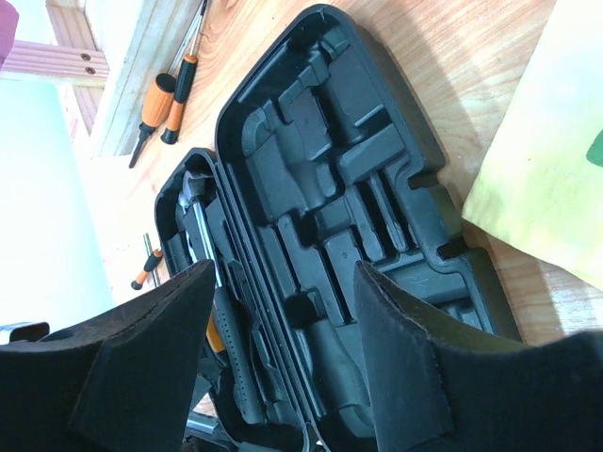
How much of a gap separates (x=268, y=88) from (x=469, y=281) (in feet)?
0.561

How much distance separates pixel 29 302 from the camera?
64.3 cm

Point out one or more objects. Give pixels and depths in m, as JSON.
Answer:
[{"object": "yellow board", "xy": [556, 160], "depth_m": 0.141}]

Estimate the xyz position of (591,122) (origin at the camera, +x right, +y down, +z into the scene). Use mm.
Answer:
(106, -37, 132)

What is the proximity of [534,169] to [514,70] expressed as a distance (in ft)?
0.147

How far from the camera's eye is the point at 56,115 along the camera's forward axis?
74.6 cm

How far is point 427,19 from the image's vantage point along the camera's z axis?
0.177 metres

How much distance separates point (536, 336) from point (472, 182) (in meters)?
0.076

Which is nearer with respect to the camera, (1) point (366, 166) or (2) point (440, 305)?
(2) point (440, 305)

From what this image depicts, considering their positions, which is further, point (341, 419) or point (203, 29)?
point (203, 29)

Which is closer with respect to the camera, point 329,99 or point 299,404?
point 329,99

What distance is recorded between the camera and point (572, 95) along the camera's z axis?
134 mm

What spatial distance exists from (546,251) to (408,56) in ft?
0.377

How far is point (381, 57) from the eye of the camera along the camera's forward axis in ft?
0.572

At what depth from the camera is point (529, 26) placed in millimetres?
148

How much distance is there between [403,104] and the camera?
0.541 ft

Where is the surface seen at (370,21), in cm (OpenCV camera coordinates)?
(4.0, -11.2, 20.0)

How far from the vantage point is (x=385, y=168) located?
177 mm
